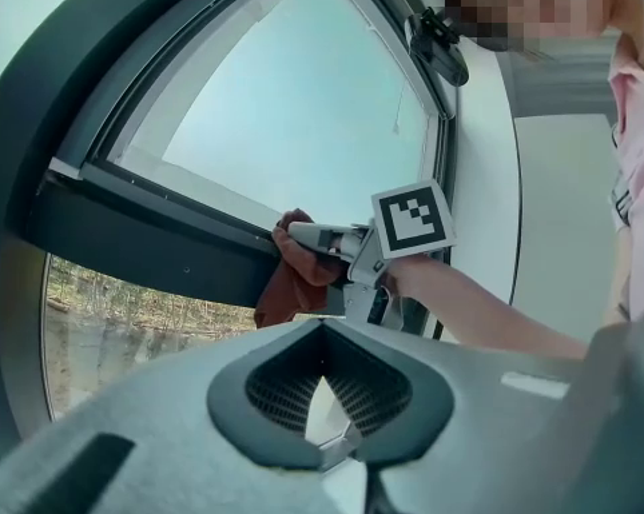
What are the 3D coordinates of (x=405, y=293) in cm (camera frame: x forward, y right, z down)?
(21.0, 8.9, 4.0)

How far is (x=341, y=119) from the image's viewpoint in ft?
1.277

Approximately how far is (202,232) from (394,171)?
0.574 metres

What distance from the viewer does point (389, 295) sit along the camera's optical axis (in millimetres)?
214

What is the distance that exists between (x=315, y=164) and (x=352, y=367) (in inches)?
14.33

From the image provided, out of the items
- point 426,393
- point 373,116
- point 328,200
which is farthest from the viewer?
point 373,116

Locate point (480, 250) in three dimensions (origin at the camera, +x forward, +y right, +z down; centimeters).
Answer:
(60.0, 54.2, -0.5)

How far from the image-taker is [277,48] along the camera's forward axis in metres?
0.249

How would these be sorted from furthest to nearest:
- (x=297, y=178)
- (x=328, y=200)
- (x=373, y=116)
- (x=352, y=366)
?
(x=373, y=116), (x=328, y=200), (x=297, y=178), (x=352, y=366)

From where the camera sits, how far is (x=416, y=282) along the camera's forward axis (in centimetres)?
19.9

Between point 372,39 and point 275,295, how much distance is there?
30.32 inches

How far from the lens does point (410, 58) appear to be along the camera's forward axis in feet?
1.489

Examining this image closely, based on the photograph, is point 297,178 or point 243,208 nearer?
point 243,208

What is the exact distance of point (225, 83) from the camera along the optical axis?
220 millimetres

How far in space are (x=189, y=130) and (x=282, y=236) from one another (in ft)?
0.663

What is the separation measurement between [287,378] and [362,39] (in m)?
0.755

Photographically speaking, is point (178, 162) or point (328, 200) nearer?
point (178, 162)

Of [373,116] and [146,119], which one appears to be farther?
[373,116]

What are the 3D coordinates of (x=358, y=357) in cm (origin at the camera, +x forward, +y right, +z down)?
(8.6, 1.6, 4.4)

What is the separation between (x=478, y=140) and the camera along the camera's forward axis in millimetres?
631

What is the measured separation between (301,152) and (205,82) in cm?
20.3

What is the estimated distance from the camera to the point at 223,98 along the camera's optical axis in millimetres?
227

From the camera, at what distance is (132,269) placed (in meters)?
0.162
